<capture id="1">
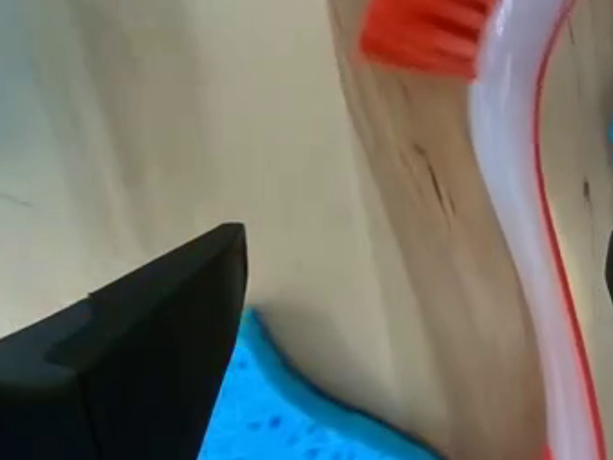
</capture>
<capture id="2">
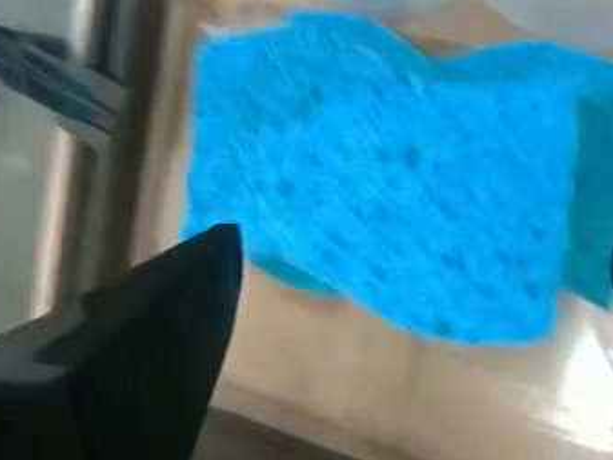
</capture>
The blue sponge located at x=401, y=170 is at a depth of 16 centimeters.
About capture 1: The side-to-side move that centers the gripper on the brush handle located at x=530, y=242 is 3 centimeters right.
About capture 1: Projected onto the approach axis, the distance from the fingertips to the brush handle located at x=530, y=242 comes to 4 centimeters.
